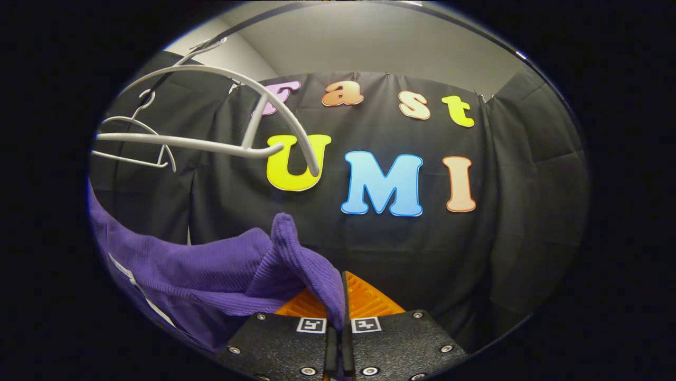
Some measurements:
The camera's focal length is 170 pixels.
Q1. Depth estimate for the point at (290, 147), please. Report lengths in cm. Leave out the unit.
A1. 76.5

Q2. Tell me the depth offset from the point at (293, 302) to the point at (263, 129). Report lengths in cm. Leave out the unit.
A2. 69.3

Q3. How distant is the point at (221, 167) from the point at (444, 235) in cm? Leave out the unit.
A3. 121.5

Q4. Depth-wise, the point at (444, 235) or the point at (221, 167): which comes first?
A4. point at (444, 235)

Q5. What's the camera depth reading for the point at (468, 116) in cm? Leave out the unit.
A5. 66.7

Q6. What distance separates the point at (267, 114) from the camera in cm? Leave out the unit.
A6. 78.8

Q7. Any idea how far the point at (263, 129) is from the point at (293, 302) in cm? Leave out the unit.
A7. 92.3

